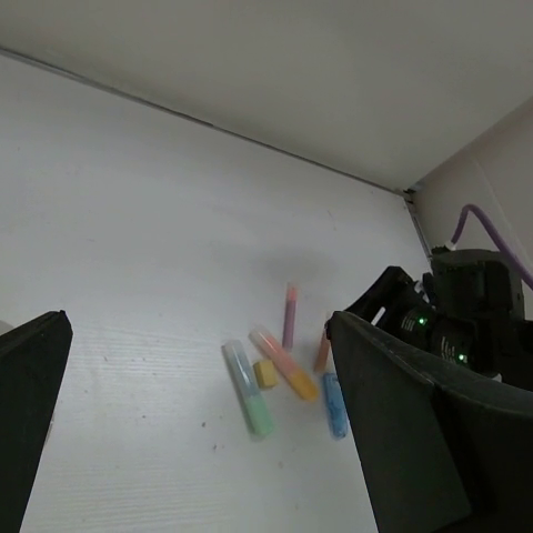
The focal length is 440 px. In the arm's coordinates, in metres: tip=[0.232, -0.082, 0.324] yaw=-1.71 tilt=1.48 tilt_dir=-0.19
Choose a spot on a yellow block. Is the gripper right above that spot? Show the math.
Yellow block: at (265, 374)
Going straight down, the gripper lands at: (40, 463)
Offset right in the picture ≈ 0.246 m
Offset up in the picture ≈ 0.120 m
Picture right, in the arm's axes = (cos(yaw), sin(yaw)) = (cos(-1.71), sin(-1.71)) = (-0.139, -0.990)
Picture up, in the arm's axes = (-sin(yaw), cos(yaw)) = (0.990, -0.139)
Move = offset right * picture right + offset up * picture up = 0.246 * (-0.139, -0.990) + 0.120 * (0.990, -0.139) = (0.085, -0.260) m
New position = tip + move = (0.232, -0.082) + (0.085, -0.260) = (0.317, -0.342) m
Length of the move = sqrt(0.085^2 + (-0.260)^2) = 0.274 m
Lined up (within 0.02 m)? 0.274 >= 0.02, so no
